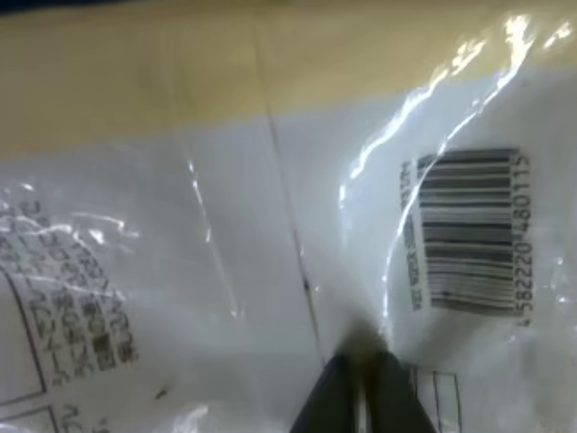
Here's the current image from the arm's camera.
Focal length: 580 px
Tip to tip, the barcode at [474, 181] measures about 3.0 cm.
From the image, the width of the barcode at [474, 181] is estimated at 1.8 cm.
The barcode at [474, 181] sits 9.9 cm from the camera.
